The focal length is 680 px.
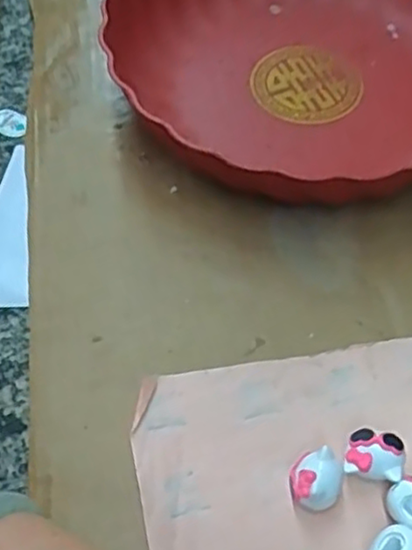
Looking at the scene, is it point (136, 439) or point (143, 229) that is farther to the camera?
point (143, 229)

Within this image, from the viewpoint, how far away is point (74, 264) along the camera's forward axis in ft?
1.231

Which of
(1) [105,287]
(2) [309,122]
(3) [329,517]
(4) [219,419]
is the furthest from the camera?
(2) [309,122]

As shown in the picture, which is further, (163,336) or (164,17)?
(164,17)

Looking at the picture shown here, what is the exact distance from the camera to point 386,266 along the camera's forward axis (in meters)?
0.371

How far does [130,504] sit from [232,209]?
7.17 inches

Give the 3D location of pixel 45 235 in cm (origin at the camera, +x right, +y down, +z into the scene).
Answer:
(-9.0, -2.1, 38.7)

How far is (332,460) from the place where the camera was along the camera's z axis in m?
0.284

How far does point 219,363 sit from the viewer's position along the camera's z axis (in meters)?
0.334

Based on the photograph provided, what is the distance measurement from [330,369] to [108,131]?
204 mm

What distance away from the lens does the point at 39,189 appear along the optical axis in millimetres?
406

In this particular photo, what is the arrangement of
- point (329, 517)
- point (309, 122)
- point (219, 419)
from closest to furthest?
point (329, 517) < point (219, 419) < point (309, 122)

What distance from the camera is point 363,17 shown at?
0.494 m

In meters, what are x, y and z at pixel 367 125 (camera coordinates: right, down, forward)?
(0.098, -0.089, 0.424)

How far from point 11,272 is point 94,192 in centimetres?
6.9

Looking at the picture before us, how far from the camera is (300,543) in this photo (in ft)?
0.920

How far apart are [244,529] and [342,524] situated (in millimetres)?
43

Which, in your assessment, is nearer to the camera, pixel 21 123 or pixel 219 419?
pixel 219 419

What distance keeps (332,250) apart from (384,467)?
0.133 metres

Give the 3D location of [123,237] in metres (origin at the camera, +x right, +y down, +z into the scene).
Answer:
(-0.046, -0.020, 0.386)

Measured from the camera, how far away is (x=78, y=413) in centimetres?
31.7

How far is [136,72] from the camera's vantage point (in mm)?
430

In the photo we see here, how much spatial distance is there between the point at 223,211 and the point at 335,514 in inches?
7.27
